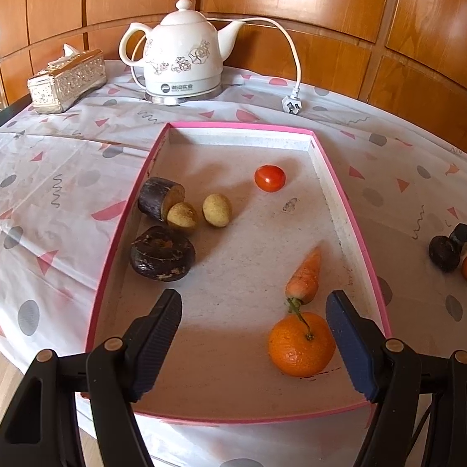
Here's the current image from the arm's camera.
the tissue box @ (78,73) is the destination; in depth from the camera, the carrot goes farther
direction to move the white ceramic kettle to reach the carrot, left or right: right
Toward the white ceramic kettle, the carrot must move in the image in this vertical direction: up.
For the tissue box @ (78,73) to get to the red tomato @ (270,178), it must be dragged across the image to the right.
the depth move for the carrot to reach the white ceramic kettle, relative to the camera, is farther
